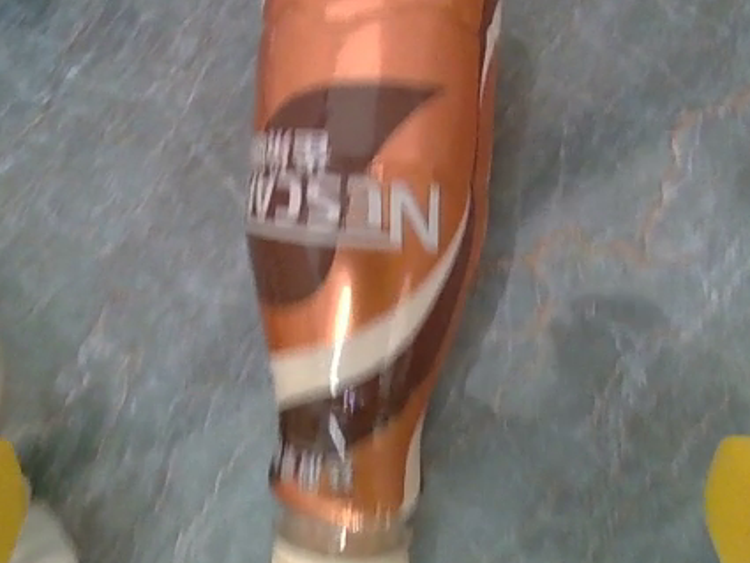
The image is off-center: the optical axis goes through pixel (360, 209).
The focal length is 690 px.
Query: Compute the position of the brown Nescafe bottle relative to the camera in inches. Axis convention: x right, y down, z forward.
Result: (0.0, 0.1, 5.3)
